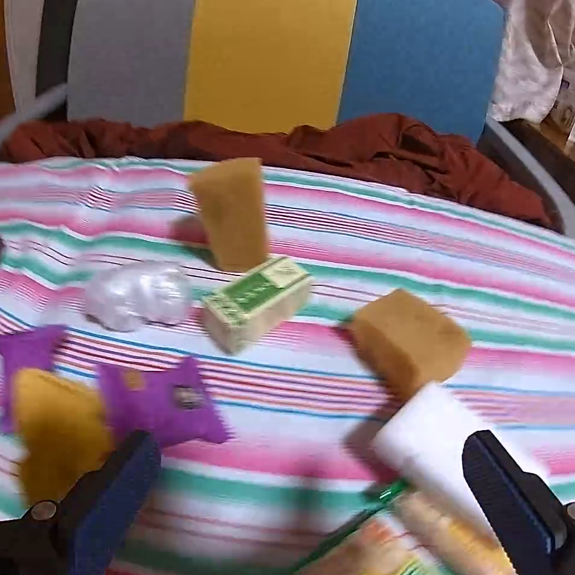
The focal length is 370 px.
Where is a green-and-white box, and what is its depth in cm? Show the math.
Location: (273, 291)
Edges: (208, 332), (307, 273)
Size in pixels = sqrt((307 - 208)^2 + (332 - 273)^2) = 115 px
Actual size ≈ 7.5 cm
Distance = focal length * actual size / size in pixels = 370 * 7.5 / 115 = 24.1 cm
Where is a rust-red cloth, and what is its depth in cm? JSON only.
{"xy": [394, 150], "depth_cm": 48.1}
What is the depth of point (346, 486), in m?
0.188
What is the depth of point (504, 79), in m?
0.762
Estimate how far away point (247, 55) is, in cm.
67.3
